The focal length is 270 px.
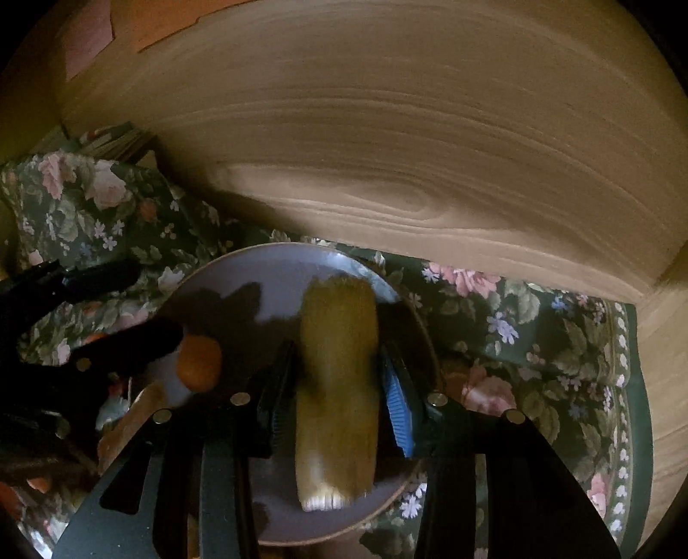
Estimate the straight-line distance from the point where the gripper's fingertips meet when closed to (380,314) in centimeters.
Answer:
4.3

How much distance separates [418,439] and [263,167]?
8.15 inches

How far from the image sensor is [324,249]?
0.18m

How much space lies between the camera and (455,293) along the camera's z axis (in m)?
0.18

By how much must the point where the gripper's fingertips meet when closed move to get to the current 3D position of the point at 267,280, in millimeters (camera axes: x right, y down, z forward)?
(-50, -40, 52)

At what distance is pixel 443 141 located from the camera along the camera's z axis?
0.14m

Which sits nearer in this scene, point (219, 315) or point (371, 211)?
point (219, 315)

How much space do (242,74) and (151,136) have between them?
13.2 cm

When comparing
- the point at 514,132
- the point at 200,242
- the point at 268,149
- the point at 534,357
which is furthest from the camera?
the point at 200,242

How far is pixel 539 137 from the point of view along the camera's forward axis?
10.5 centimetres

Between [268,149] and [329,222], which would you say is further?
[329,222]

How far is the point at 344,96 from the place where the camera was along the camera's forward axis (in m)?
0.13

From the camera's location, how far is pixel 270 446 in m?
0.06

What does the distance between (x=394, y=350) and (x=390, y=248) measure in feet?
0.39

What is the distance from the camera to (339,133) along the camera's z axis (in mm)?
155

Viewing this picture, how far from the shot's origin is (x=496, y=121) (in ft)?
0.37

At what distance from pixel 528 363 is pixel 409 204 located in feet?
0.47

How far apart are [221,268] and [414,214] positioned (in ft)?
0.49

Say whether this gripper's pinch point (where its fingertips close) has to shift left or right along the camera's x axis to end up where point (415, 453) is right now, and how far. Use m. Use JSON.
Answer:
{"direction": "right", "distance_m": 0.021}

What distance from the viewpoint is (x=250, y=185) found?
21.3cm

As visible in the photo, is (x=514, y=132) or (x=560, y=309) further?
(x=560, y=309)

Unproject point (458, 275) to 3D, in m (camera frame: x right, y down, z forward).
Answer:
(0.095, -0.008, 0.192)

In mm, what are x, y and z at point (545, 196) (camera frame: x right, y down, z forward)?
(142, -60, 132)

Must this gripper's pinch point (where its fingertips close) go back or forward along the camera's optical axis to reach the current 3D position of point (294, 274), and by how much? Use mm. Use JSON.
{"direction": "forward", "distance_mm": 50}

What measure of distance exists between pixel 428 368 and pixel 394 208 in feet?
0.38

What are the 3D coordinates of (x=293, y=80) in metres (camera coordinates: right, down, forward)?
(-0.027, -0.130, 0.131)

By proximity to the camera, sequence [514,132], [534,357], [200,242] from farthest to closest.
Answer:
[200,242], [534,357], [514,132]
